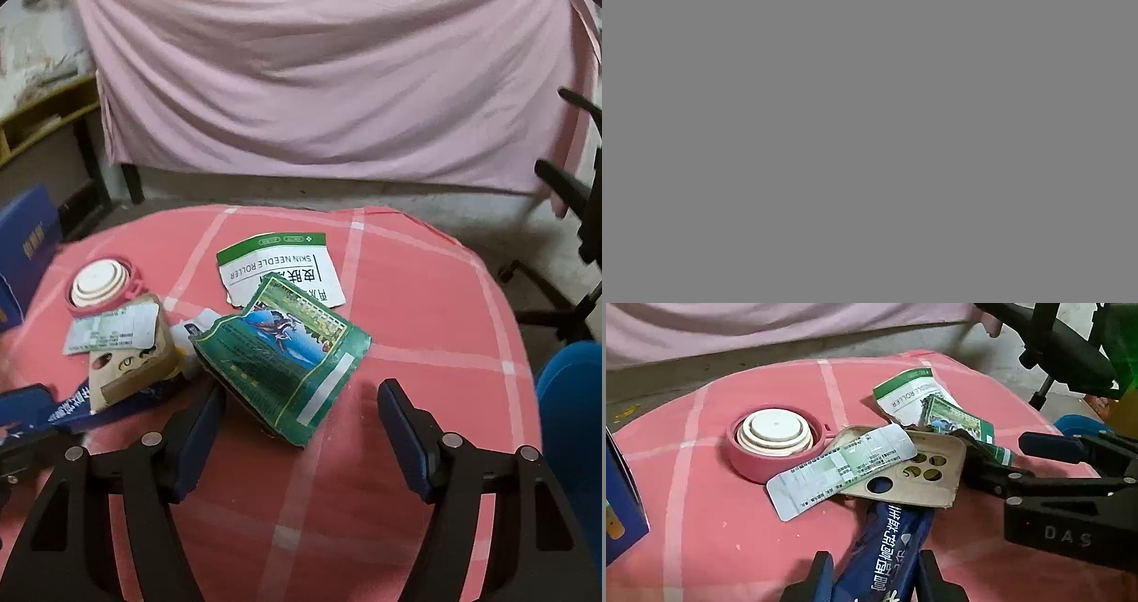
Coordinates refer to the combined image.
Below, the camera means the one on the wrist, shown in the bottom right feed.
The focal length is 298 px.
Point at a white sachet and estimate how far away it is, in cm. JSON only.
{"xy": [840, 470], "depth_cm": 14.9}
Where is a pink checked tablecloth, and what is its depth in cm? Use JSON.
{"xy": [715, 526], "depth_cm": 12.4}
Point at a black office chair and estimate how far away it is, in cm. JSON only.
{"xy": [1078, 353], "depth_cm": 54.6}
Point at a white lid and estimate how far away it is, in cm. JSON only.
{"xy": [773, 442], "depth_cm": 14.8}
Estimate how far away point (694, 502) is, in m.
0.130
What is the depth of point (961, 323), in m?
1.045
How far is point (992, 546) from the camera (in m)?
0.143
